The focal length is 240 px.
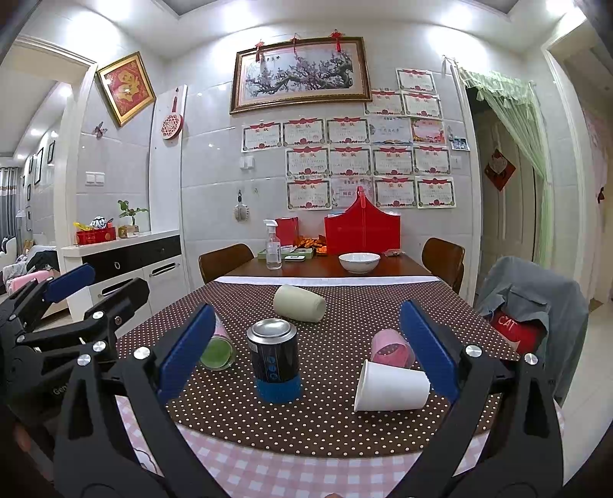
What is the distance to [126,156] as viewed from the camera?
1.313 meters

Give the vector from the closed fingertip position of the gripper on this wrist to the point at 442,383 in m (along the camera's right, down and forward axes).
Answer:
(0.050, 0.018, -0.064)

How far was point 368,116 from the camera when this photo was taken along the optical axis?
1.322m

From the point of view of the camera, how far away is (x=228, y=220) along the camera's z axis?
154.0 centimetres

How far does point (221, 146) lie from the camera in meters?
1.486

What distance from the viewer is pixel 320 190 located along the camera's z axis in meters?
1.427

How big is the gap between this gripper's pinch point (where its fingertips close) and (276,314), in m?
0.459

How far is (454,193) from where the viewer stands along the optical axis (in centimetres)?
129.8

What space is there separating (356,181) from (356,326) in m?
1.071

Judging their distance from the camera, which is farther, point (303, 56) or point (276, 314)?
point (303, 56)

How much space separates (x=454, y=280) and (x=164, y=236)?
1693mm

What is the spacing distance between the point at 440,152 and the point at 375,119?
46.7cm

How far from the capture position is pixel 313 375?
1.068 ft

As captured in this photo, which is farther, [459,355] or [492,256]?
[492,256]

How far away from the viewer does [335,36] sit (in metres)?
1.241

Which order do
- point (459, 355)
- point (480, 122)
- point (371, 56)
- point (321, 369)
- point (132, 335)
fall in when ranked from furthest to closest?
point (480, 122) → point (371, 56) → point (132, 335) → point (321, 369) → point (459, 355)

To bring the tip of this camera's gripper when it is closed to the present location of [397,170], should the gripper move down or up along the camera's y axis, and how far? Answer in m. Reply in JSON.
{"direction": "up", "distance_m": 0.448}

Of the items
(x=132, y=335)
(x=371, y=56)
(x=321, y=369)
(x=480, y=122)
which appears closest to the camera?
(x=321, y=369)

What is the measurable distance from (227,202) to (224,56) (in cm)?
121.2

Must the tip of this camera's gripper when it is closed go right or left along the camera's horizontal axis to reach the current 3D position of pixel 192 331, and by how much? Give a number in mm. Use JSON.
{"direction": "left", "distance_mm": 48}

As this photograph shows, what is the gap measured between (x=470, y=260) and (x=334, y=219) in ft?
3.282

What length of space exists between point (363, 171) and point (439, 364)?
1.409m

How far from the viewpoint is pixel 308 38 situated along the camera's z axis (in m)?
1.282

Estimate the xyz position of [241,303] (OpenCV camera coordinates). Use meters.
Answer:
(-0.183, 0.185, 0.626)

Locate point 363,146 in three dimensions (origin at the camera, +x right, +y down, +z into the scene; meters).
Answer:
(0.343, -0.555, 1.355)

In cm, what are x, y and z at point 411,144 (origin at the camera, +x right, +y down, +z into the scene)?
(65.6, -57.9, 130.5)

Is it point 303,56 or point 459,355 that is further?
point 303,56
